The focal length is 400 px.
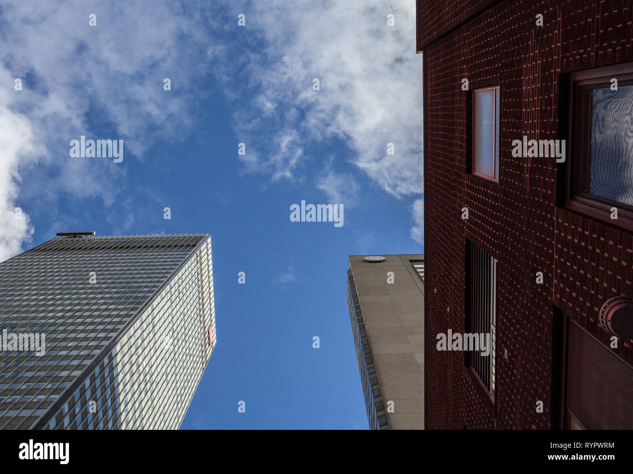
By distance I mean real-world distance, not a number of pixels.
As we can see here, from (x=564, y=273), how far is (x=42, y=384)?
7850 cm

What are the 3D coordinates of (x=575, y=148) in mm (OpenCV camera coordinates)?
(7141, -2429, 11046)

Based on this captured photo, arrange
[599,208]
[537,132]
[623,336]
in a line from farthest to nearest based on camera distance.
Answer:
1. [537,132]
2. [599,208]
3. [623,336]

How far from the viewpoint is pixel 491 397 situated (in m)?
17.7

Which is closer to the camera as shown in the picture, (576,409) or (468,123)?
(576,409)

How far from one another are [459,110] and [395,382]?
42181 millimetres

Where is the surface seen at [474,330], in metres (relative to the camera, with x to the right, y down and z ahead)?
(7.75, 4.60, 19.58)

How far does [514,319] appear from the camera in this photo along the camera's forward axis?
14.6 m

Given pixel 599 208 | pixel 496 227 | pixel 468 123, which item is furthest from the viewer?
pixel 468 123

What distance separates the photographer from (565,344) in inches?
459

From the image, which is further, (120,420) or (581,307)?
(120,420)

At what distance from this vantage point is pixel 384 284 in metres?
77.4

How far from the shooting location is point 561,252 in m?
11.5

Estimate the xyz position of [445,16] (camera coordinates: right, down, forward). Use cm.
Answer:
(663, -1132, 2056)

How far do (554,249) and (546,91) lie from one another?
4751 millimetres

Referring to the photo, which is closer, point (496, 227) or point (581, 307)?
point (581, 307)

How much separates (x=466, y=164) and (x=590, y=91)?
28.8 ft

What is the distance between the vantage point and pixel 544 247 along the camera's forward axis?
40.7 feet

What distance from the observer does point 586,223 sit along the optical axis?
10.3 metres

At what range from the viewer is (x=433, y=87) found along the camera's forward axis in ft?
79.3

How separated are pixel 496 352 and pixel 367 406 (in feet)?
176

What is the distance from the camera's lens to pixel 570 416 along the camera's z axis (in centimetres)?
1152
